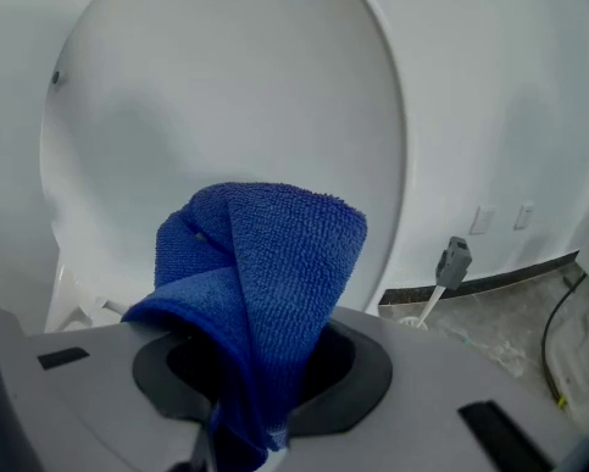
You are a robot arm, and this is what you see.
the surface at (340, 243) range from camera ... 79 millimeters
sensor-to-cloth at (260, 268) distance ... 77 millimeters
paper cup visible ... No
